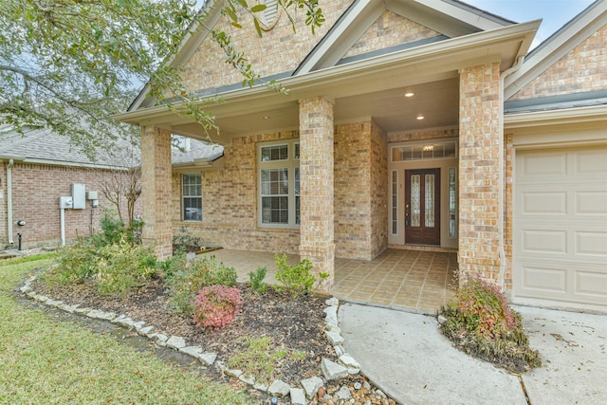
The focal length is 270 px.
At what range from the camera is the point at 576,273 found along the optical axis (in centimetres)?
402

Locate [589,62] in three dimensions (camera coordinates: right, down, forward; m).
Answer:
(4.06, -1.99, 3.87)

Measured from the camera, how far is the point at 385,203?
7871mm

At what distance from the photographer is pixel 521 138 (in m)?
4.11

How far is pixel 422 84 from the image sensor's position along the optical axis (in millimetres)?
4445

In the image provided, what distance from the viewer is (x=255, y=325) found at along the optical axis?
11.0ft

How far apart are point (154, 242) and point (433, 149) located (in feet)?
24.3

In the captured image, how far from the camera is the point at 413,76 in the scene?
13.0 ft

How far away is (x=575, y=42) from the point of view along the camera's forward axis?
3885 mm

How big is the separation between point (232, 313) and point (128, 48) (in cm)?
329

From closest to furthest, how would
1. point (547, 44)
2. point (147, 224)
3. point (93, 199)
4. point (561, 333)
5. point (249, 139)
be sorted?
point (561, 333) < point (547, 44) < point (147, 224) < point (249, 139) < point (93, 199)

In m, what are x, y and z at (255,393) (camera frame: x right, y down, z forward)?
(-0.41, 1.63, 2.34)

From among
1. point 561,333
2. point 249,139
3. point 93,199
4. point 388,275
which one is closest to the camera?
point 561,333

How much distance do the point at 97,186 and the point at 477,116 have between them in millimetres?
12696

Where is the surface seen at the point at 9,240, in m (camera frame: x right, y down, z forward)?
(-9.31, 1.20, 8.62)

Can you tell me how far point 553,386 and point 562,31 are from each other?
452 cm

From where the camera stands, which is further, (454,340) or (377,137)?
(377,137)

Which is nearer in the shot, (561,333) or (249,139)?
(561,333)

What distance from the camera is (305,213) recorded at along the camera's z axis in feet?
15.1

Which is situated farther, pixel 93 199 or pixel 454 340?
pixel 93 199

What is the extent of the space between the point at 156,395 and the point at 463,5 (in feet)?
17.6

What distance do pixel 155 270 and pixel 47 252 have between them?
5.93 meters

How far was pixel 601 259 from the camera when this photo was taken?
388cm
